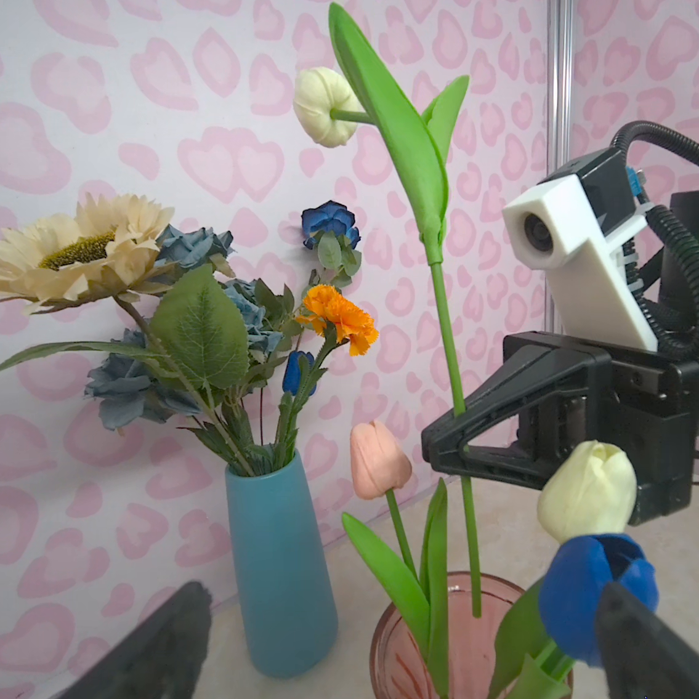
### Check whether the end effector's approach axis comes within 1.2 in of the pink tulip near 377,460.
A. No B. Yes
A.

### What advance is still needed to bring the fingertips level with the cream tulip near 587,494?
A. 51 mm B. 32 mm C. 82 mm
A.

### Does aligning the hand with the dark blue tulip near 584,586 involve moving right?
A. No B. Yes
B.

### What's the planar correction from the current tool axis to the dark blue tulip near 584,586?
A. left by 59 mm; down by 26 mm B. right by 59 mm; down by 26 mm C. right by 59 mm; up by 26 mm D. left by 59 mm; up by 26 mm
B.

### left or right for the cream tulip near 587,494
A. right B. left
A.

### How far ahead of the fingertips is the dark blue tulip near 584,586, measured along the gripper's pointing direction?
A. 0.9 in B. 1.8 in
A.

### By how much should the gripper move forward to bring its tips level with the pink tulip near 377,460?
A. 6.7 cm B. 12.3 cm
B.

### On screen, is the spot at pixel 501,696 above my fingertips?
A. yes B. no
B.

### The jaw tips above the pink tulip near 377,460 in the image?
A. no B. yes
A.

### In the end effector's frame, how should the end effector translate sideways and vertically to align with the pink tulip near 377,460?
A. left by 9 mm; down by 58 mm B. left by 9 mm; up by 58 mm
A.

